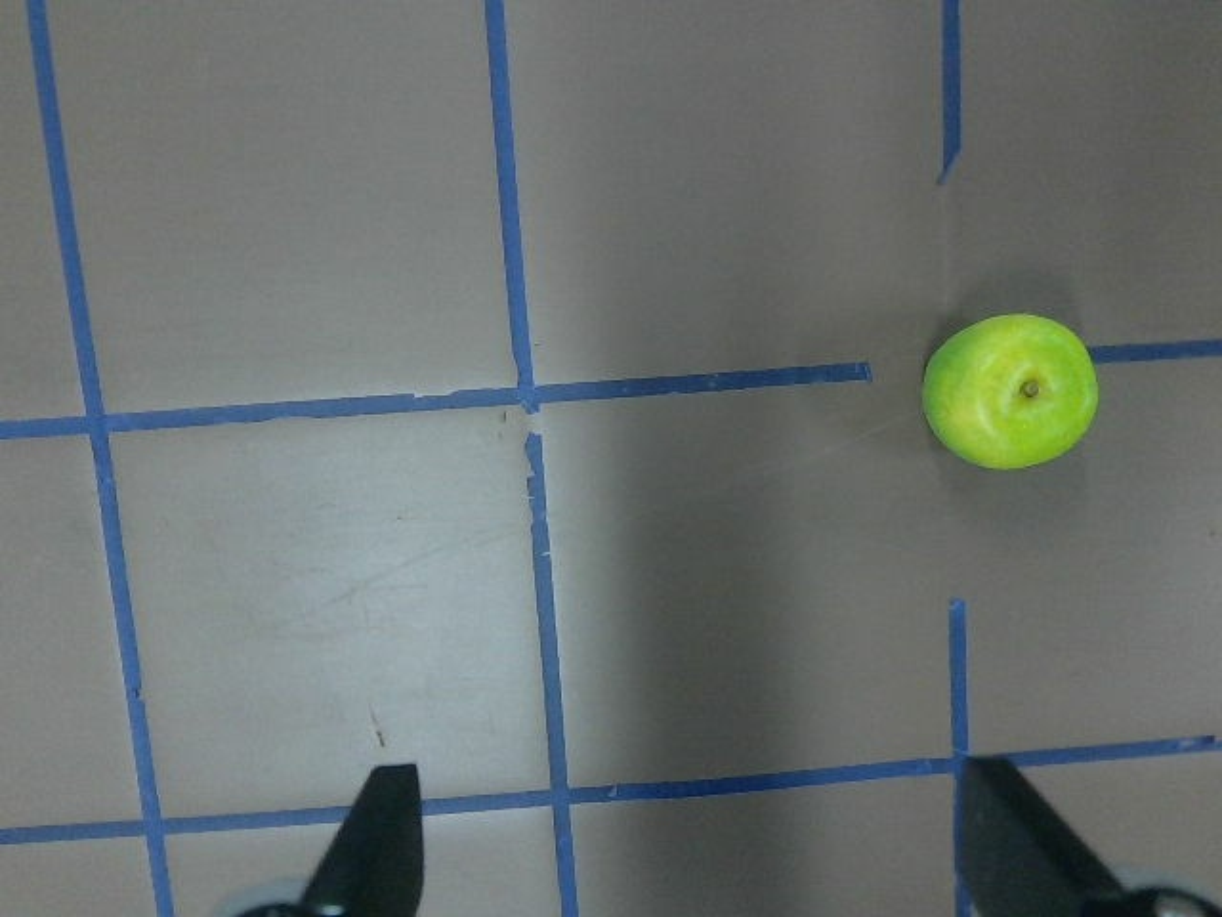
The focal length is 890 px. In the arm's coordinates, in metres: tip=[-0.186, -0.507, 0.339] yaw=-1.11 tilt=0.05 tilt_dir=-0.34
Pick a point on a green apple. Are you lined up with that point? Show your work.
Green apple: at (1012, 386)
Going straight down, the gripper lands at: (621, 515)
Offset right in the image ≈ 0.192 m
Offset up in the image ≈ 0.070 m
Image right, in the arm's axes = (cos(yaw), sin(yaw)) = (cos(-1.11), sin(-1.11)) = (0.445, -0.896)
Image up, in the arm's axes = (-sin(yaw), cos(yaw)) = (0.896, 0.445)
Move = offset right × image right + offset up × image up = 0.192 × (0.445, -0.896) + 0.070 × (0.896, 0.445) = (0.148, -0.141) m
New position = tip + move = (-0.186, -0.507) + (0.148, -0.141) = (-0.038, -0.648) m
Distance to move = √(0.148² + (-0.141)²) = 0.204 m
Lined up (within 0.02 m)? 0.204 ≥ 0.02, so no
